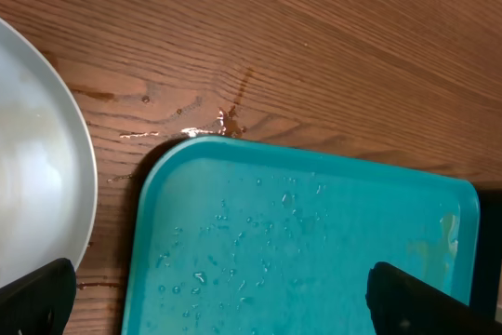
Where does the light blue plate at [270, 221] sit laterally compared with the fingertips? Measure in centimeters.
right: 4.0
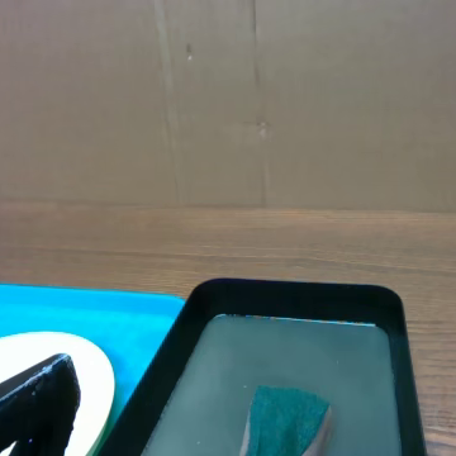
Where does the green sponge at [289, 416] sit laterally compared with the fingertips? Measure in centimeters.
right: 1.0
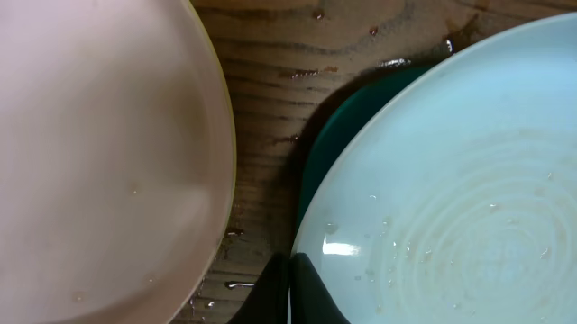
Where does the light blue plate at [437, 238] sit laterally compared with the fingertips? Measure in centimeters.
right: 6.2
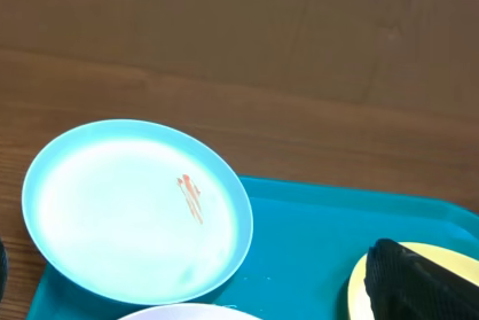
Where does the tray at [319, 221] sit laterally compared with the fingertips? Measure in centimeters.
right: 12.7
